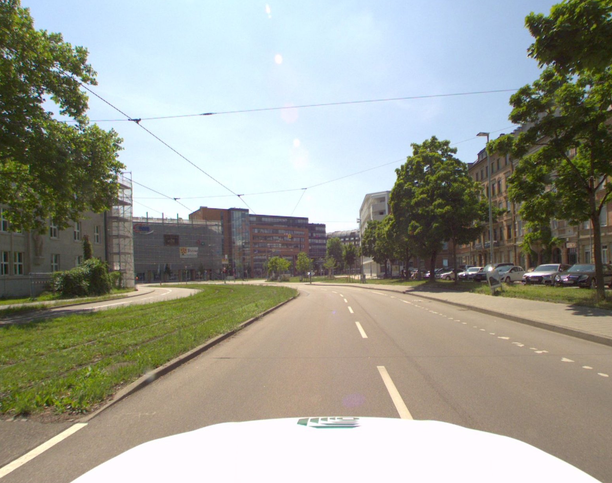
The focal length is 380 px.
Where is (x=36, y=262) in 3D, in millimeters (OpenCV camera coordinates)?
(-23446, 1954, 34422)

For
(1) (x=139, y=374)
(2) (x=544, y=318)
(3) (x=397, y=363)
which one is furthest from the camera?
(2) (x=544, y=318)

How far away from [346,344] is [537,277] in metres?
19.7

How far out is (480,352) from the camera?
23.8 feet

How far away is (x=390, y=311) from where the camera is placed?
15.6 metres

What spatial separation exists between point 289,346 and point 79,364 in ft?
12.7

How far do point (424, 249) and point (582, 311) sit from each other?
964 inches

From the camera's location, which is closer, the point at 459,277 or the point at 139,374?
the point at 139,374

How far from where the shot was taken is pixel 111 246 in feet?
148

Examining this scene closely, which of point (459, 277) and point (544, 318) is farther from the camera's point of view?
point (459, 277)

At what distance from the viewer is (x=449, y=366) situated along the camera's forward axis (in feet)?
19.8

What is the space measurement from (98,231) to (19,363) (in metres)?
41.4

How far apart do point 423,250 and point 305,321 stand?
85.5ft

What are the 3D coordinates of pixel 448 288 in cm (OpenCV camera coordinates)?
(1087, 350, 2823)

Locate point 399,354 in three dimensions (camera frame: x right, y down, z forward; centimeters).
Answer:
(183, 215, 714)

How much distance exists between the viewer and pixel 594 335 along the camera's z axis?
802cm

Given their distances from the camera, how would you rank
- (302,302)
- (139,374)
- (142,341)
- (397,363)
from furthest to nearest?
(302,302) > (142,341) > (397,363) > (139,374)

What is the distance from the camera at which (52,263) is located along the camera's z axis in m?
36.9

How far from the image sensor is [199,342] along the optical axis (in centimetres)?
805

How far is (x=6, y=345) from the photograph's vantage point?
9.04 meters

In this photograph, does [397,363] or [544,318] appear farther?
[544,318]

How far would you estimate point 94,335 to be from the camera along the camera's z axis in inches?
382

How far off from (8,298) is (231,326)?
97.6ft
